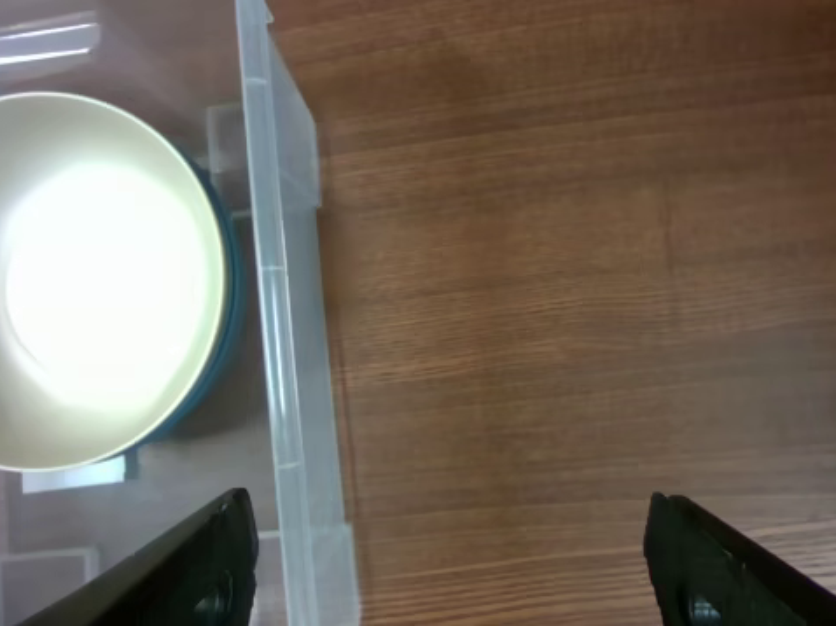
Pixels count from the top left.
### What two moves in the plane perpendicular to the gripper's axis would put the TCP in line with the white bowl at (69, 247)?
25.1 cm left; 4.0 cm down

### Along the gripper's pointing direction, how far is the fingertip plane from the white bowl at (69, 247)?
approx. 26.4 cm

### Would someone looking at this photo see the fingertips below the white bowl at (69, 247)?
yes

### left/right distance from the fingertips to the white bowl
25.1 cm left

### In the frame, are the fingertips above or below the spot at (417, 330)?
below

